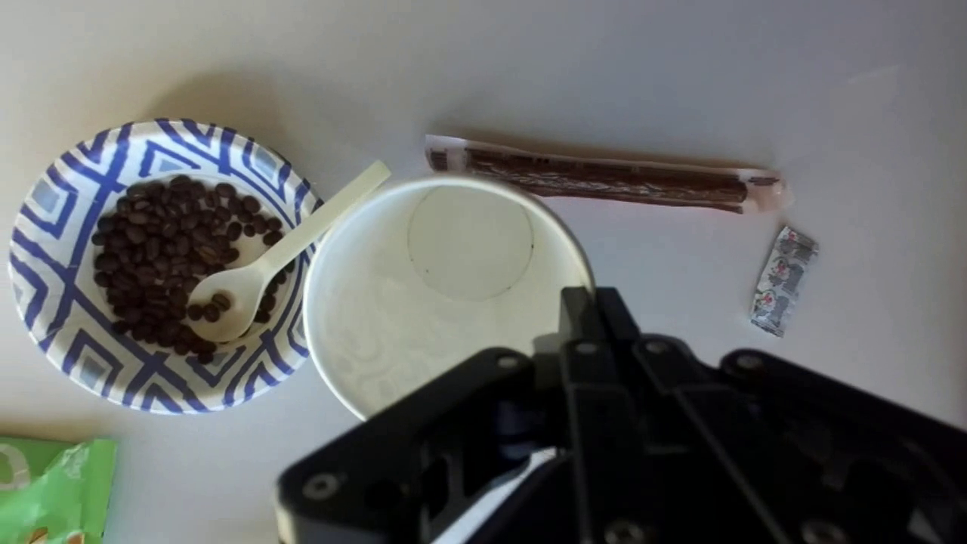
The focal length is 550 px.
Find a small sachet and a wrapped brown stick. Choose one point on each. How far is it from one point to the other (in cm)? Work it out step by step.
Small sachet: at (783, 282), depth ≈ 39.8 cm
Wrapped brown stick: at (603, 180), depth ≈ 35.5 cm
Gap in the image plane ≈ 15.3 cm
Depth gap = 39.8 - 35.5 = 4.3 cm
Straight-line distance = sqrt(gap in the image plane^2 + depth gap^2) = sqrt(15.3^2 + 4.3^2) = 15.9 cm
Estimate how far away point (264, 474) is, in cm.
33.4
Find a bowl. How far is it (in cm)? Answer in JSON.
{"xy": [46, 204], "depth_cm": 26.5}
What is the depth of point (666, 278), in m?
0.380
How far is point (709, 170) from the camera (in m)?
0.378
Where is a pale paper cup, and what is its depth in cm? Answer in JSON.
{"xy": [469, 242], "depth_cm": 22.8}
